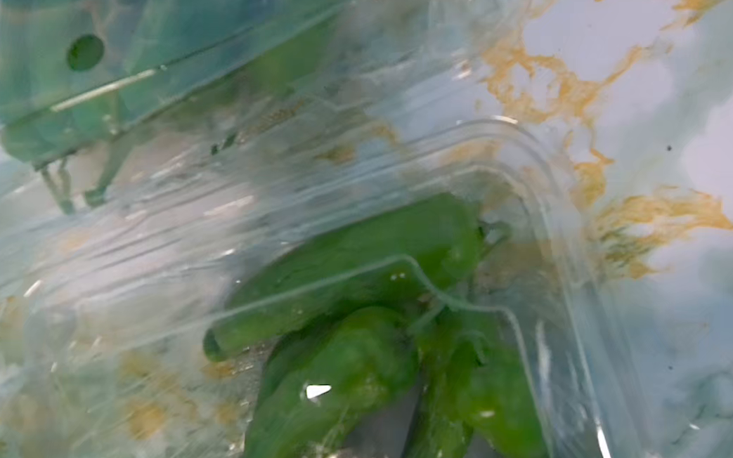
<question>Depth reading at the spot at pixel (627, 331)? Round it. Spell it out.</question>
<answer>fifteen centimetres</answer>
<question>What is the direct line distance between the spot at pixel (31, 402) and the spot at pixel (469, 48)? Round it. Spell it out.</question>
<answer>twenty centimetres</answer>
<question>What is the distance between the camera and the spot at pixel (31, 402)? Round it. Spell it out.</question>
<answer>eighteen centimetres</answer>
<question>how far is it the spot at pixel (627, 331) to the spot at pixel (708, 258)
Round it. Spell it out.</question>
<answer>three centimetres</answer>
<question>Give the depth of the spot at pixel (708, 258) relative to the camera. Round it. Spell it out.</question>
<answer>fourteen centimetres</answer>
